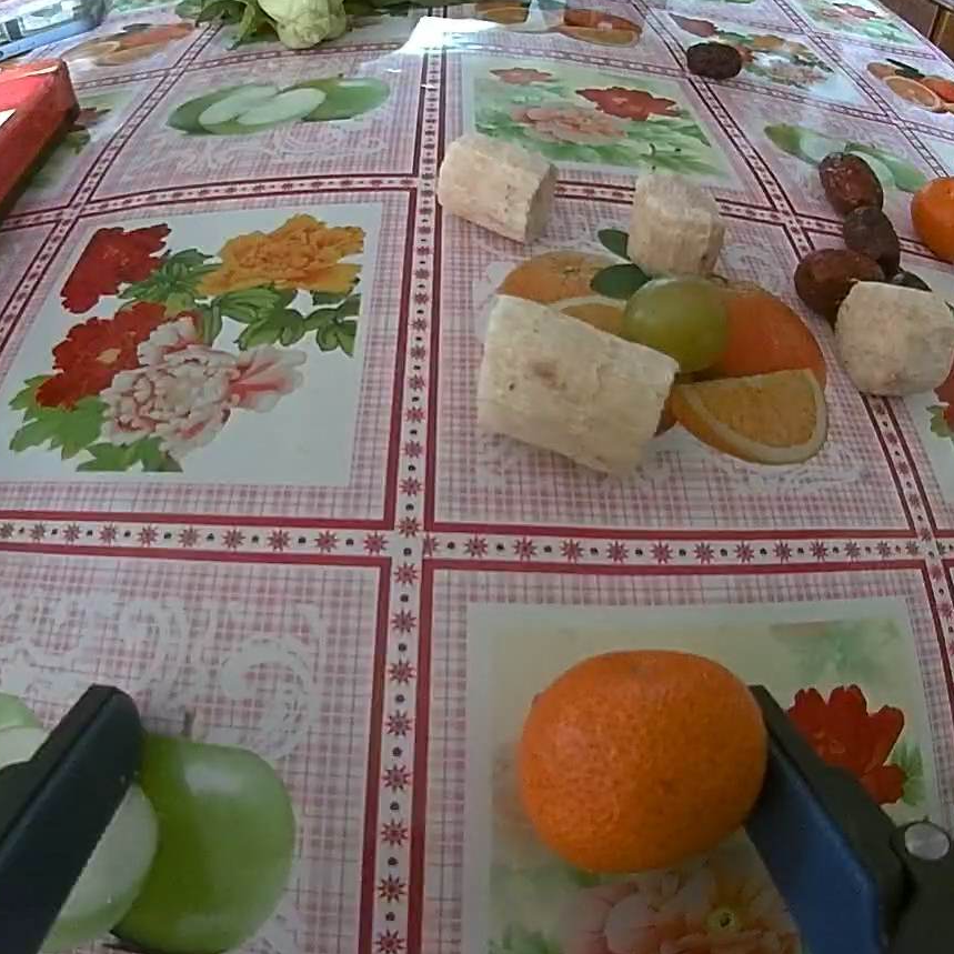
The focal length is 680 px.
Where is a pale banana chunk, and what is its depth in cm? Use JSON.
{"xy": [560, 384], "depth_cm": 12.1}
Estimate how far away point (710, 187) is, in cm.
19.8
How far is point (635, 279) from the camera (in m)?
0.171
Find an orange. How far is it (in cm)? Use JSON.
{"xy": [641, 760], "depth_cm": 8.1}
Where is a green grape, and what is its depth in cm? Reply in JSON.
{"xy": [671, 313], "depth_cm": 14.0}
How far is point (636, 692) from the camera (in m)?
0.086
